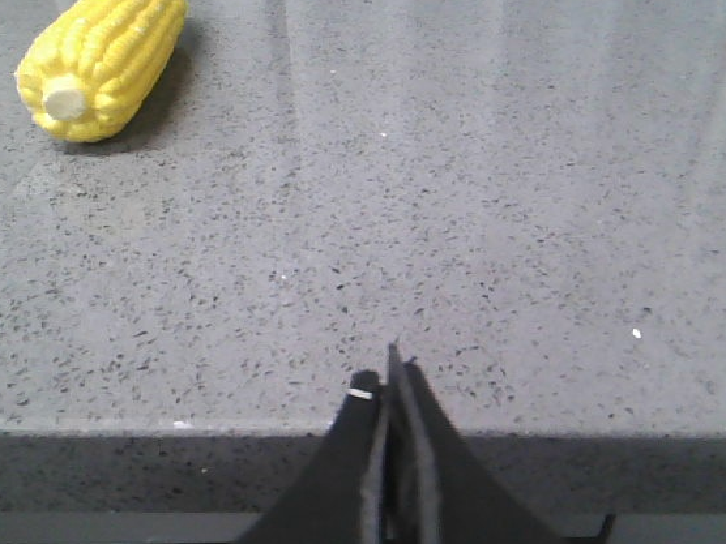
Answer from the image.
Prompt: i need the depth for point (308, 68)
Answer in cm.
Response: Around 36cm.

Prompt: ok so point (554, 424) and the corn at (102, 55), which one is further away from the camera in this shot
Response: The corn at (102, 55) lies farther out.

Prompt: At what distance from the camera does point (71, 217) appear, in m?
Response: It's roughly 0.25m from the lens.

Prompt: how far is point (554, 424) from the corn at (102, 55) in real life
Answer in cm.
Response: About 23cm, straight-line.

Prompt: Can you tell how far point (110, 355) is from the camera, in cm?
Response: Maybe 19cm.

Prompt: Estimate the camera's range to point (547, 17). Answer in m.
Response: It's roughly 0.42m from the lens.

